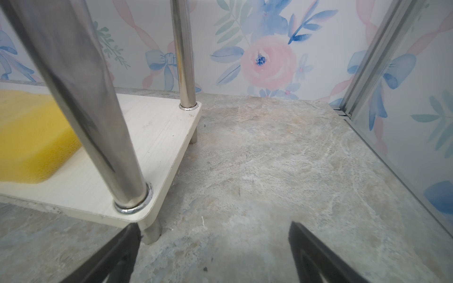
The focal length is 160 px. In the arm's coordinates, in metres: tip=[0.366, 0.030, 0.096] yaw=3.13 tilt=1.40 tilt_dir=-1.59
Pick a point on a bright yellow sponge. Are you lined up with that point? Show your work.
Bright yellow sponge: at (40, 142)
Spot straight below the gripper: (210, 280)
Offset right in the picture ≈ -0.156 m
Offset up in the picture ≈ 0.071 m
Picture right, in the arm's axes = (cos(yaw), sin(yaw)) = (cos(3.13), sin(3.13)) = (-1.000, 0.012)
Picture up, in the arm's axes = (-sin(yaw), cos(yaw)) = (-0.012, -1.000)
Move = offset right × picture right + offset up × picture up = -0.156 × (-1.000, 0.012) + 0.071 × (-0.012, -1.000) = (0.155, -0.073) m
Target = tip + move = (0.366, 0.030) + (0.155, -0.073) = (0.521, -0.043) m
Distance to move = √(0.155² + (-0.073)²) = 0.171 m
Lined up (within 0.02 m)? 0.171 ≥ 0.02, so no
